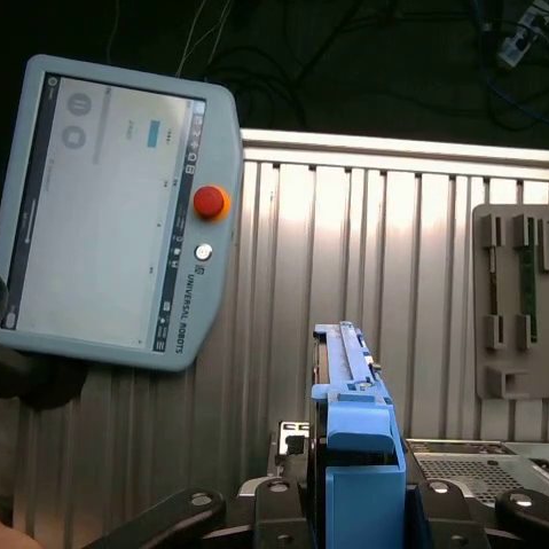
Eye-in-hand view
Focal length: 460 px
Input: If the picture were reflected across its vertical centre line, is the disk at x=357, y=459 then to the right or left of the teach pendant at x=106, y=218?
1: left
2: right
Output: 1
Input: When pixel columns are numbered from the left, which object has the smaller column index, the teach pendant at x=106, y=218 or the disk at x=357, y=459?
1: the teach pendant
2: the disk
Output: 1
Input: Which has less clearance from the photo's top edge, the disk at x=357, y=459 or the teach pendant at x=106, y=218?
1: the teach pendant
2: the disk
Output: 1
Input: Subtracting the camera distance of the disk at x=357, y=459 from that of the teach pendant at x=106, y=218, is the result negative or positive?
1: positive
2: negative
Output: 1
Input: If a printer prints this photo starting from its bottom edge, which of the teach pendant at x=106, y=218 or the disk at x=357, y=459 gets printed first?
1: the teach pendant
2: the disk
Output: 2
